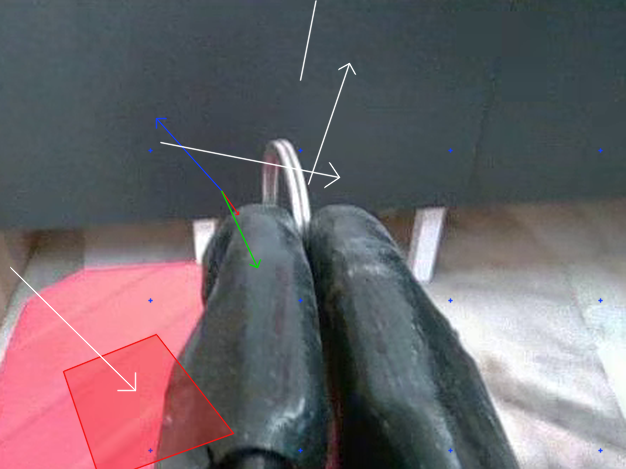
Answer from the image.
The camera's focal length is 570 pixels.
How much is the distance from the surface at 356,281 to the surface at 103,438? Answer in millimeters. Roughly 253 millimeters
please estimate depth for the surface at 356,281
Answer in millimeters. Roughly 68 millimeters
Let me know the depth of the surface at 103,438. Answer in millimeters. Roughly 274 millimeters
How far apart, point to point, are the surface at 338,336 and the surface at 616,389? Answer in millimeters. Roughly 1008 millimeters
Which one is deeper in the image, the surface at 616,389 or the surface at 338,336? The surface at 616,389
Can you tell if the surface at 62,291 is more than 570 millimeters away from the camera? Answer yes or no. No
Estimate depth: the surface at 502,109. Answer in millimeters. Roughly 862 millimeters
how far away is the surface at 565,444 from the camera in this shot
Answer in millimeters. Roughly 831 millimeters
